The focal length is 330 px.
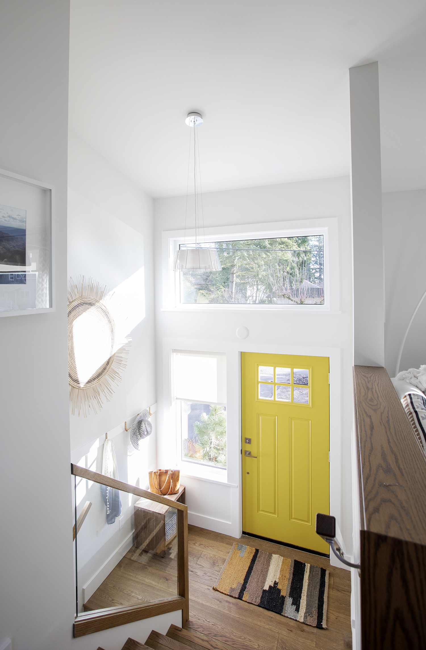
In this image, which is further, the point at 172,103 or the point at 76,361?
the point at 76,361

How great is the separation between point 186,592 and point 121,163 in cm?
314

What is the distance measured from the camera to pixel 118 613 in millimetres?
1577

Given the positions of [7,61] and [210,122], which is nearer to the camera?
[7,61]

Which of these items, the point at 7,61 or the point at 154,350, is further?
the point at 154,350

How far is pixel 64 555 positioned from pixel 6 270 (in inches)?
39.4

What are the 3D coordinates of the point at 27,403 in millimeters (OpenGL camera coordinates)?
(-579, -244, -1036)

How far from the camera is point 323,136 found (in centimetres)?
219

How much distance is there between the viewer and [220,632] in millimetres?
2330

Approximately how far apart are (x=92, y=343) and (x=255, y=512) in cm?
234

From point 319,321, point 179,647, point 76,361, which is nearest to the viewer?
point 179,647

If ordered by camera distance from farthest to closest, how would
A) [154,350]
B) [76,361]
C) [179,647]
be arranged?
[154,350], [76,361], [179,647]

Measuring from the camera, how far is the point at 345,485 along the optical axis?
9.49ft

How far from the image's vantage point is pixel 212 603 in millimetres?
2580

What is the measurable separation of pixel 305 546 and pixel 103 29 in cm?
391

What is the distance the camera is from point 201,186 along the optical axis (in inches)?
123

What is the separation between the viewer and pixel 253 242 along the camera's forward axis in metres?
3.23

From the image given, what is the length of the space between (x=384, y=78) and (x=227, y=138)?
95cm

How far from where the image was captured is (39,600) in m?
1.07

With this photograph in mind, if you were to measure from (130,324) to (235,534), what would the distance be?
232cm

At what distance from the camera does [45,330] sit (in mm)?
1100

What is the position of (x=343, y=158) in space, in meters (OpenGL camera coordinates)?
(0.98, 1.25, -2.51)

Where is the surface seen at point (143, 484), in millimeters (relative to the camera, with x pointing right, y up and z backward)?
(-687, -1570, -3285)
